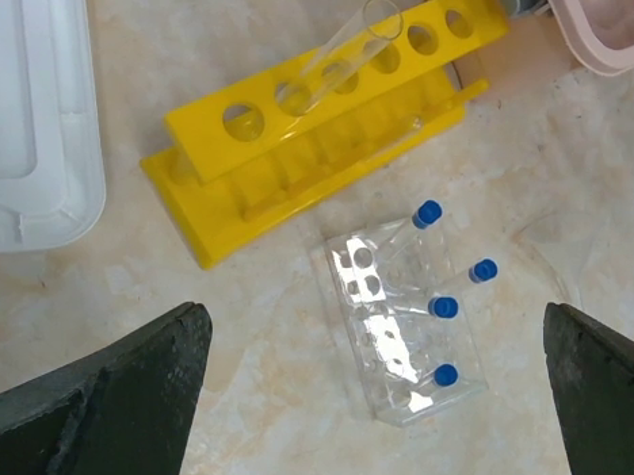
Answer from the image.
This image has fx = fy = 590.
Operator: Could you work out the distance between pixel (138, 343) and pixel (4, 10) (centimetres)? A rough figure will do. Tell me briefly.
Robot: Between pixel (138, 343) and pixel (4, 10), the distance is 32 centimetres.
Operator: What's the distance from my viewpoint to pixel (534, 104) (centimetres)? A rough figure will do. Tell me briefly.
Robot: Along the camera's viewing axis, pixel (534, 104) is 50 centimetres out.
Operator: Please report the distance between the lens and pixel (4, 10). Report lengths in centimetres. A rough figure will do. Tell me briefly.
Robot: The z-distance from the camera to pixel (4, 10) is 36 centimetres.
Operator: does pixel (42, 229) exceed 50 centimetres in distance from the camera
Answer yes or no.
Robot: no
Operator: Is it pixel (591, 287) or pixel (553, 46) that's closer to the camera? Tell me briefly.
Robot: Of the two, pixel (591, 287) and pixel (553, 46), the one nearest the camera is pixel (553, 46).
